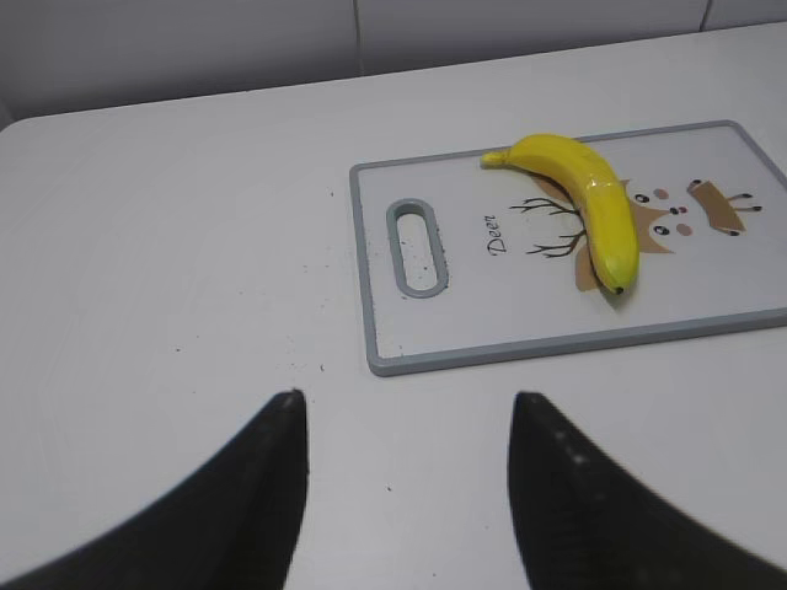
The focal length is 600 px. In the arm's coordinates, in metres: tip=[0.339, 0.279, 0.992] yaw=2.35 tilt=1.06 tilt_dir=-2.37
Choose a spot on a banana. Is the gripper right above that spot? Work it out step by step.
Banana: at (567, 160)
Where the gripper would land: below the image
Offset right in the image ≈ 0.139 m
Offset up in the image ≈ 0.347 m
Image right, in the arm's axes = (cos(yaw), sin(yaw)) = (cos(2.35), sin(2.35)) = (-0.703, 0.711)
Image up, in the arm's axes = (-sin(yaw), cos(yaw)) = (-0.711, -0.703)
Move = offset right × image right + offset up × image up = 0.139 × (-0.703, 0.711) + 0.347 × (-0.711, -0.703) = (-0.344, -0.145) m
Goal = tip + move = (0.339, 0.279) + (-0.344, -0.145) = (-0.005, 0.134) m
Length of the move = √((-0.344)² + (-0.145)²) = 0.373 m
Lined up (within 0.02 m)? 0.373 ≥ 0.02, so no
